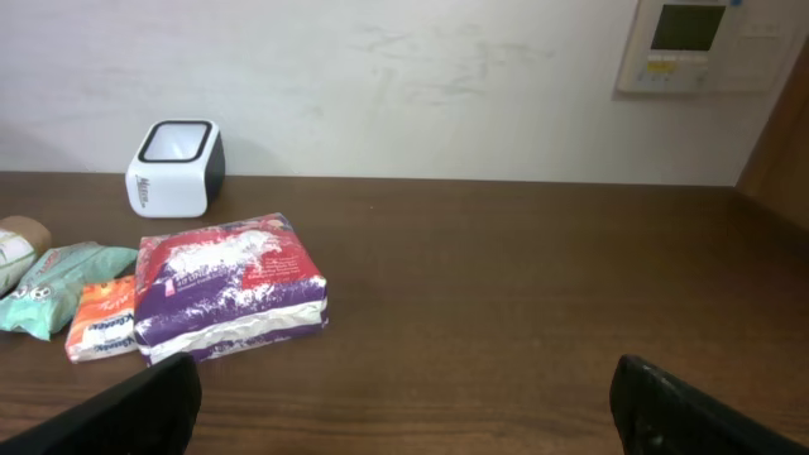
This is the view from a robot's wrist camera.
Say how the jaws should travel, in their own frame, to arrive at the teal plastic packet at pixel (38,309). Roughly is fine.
Move the gripper 27 cm left, 11 cm down and 17 cm forward.

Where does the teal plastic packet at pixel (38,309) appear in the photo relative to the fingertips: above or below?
The teal plastic packet at pixel (38,309) appears above the fingertips in the photo.

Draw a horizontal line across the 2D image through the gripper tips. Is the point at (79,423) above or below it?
The point at (79,423) appears below the gripper tips in the 2D image.

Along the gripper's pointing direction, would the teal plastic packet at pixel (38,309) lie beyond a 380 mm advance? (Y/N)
N

